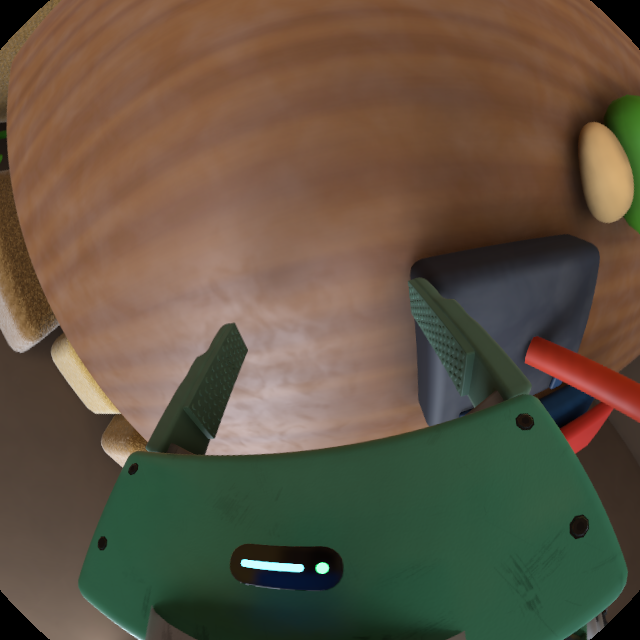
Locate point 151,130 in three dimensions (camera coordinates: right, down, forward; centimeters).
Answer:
(-12.4, -14.0, 11.9)

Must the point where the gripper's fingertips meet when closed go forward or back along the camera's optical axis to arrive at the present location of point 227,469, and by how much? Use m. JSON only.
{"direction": "back", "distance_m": 0.101}

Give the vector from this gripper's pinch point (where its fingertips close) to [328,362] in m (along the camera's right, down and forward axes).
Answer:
(0.006, 0.038, 0.069)

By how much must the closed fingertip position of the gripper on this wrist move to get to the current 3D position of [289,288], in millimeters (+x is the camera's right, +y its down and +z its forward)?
(-24, -22, 36)

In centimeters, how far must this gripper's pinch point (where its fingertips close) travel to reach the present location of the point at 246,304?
7.3

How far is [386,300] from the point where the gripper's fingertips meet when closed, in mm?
65

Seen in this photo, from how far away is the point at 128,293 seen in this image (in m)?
0.183

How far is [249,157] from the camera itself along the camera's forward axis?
137mm

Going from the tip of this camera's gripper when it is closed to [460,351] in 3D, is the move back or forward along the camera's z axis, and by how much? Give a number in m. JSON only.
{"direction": "back", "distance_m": 0.069}

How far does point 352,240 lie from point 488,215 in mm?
109

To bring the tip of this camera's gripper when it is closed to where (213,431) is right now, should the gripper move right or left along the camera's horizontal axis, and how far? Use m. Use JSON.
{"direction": "left", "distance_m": 0.048}

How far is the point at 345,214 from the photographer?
0.156 metres

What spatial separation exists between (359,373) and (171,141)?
0.801 feet

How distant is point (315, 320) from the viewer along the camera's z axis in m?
0.195

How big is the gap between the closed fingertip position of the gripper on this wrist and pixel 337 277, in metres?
0.045

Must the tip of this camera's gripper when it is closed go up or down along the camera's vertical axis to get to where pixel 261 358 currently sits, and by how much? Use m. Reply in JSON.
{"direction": "down", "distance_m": 0.035}

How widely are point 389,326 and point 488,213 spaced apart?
0.121m

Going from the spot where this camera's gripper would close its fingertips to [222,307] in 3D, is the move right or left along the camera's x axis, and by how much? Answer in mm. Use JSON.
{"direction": "left", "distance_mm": 79}

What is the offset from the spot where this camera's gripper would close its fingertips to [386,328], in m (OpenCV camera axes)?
(0.052, 0.008, 0.052)

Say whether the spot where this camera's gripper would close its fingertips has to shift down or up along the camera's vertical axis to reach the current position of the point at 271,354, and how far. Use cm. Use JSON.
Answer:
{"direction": "down", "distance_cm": 3.1}
